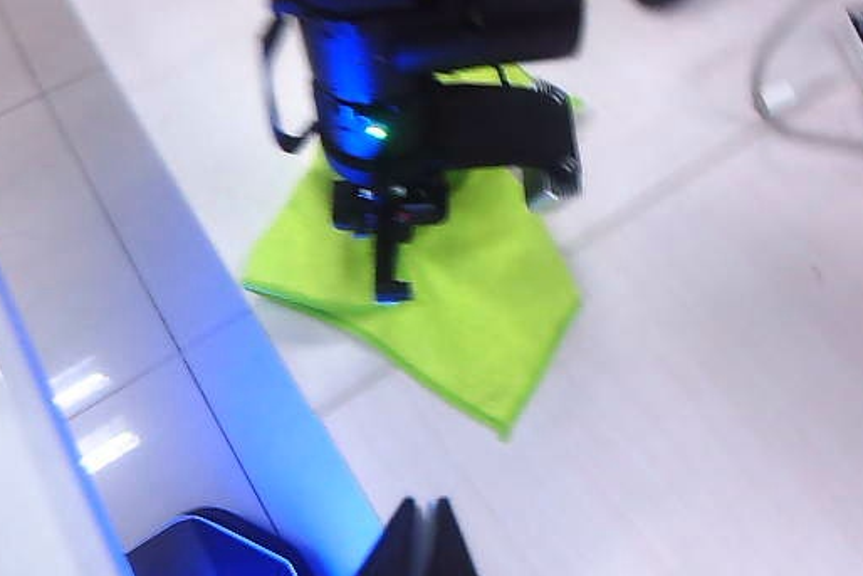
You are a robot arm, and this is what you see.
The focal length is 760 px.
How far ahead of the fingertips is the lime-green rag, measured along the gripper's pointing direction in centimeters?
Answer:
27.8 cm.
